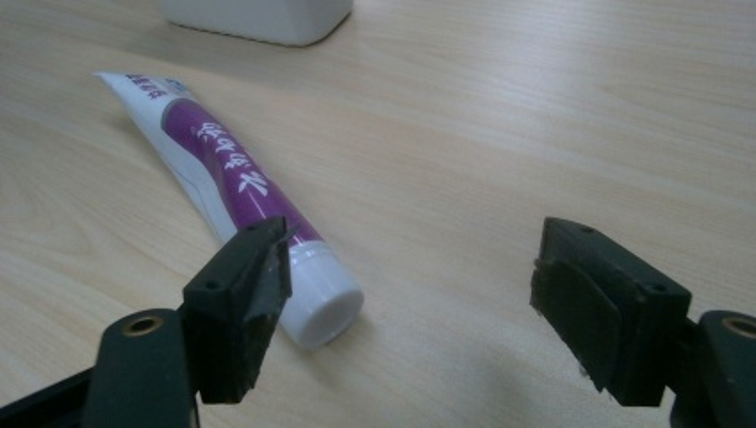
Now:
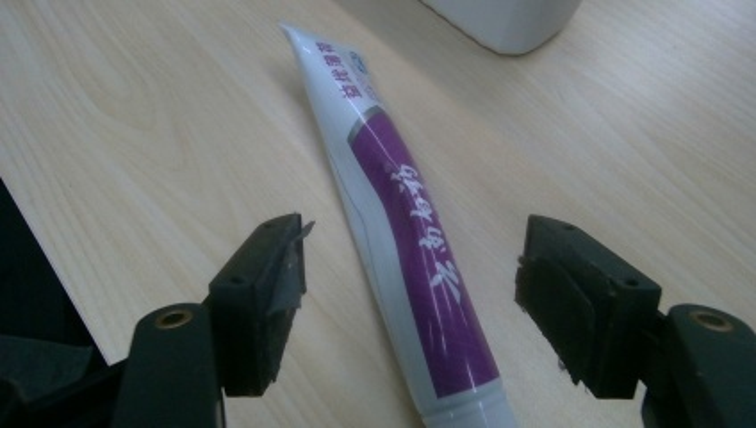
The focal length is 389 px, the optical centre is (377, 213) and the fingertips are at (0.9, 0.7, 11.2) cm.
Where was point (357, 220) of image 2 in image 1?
[192, 190]
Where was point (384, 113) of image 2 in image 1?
[190, 100]
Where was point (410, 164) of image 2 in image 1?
[213, 122]
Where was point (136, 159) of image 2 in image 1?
out of view
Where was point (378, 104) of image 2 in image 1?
[186, 97]
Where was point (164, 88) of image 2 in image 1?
[14, 165]
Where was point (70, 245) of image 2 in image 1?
out of view
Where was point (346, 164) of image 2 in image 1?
[169, 149]
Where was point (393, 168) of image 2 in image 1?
[197, 128]
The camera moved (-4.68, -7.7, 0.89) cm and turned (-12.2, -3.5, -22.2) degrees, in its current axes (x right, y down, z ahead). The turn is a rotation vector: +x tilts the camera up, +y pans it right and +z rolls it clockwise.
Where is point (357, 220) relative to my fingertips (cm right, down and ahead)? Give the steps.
Same point in image 1: (192, 190)
Lens distortion: small
Without the rotation = (192, 190) rotated by (12.2, 3.5, 22.2) degrees = (250, 41)
Parallax in y = 41 − 220 = -179 px
Pixels from centre = 41 − 213 = -172 px
Depth = (focal length × move down − pixels from centre × move ahead) / parallax = (389 × (-7.7) − (-172) × 0.89) / (-179) = (-2995.3 − (-153.08)) / (-179) = -2842.22 / (-179) = 15.9 cm
Right of the camera = (x − centre x) × depth / focal length = (357 − 377) × 15.9 / 389 = -0.8 cm
Down from the camera = (y − centre y) × depth / focal length = (220 − 213) × 15.9 / 389 = 0.3 cm
From the fingertips = (right, down, depth) − fingertips = (-0.8, 0.3, 15.9) − (0.9, 0.7, 11.2) = (-1.7, -0.4, 4.7) cm
Would closing now pinch that exact spot? no
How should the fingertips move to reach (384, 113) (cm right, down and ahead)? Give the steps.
Same point in image 1: (190, 100)
Lens distortion: small
Without the rotation = (190, 100) rotated by (12.2, 3.5, 22.2) degrees = (277, -57)
Parallax in y = -57 − 113 = -170 px
Pixels from centre = -57 − 213 = -270 px
Depth = (focal length × move down − pixels from centre × move ahead) / parallax = (389 × (-7.7) − (-270) × 0.89) / (-170) = (-2995.3 − (-240.3)) / (-170) = -2755 / (-170) = 16.2 cm
Right of the camera = (x − centre x) × depth / focal length = (384 − 377) × 16.2 / 389 = 0.3 cm
Down from the camera = (y − centre y) × depth / focal length = (113 − 213) × 16.2 / 389 = -4.2 cm
From the fingertips = (right, down, depth) − fingertips = (0.3, -4.2, 16.2) − (0.9, 0.7, 11.2) = (-0.6, -4.9, 5.0) cm
Would closing now pinch that exact spot? no
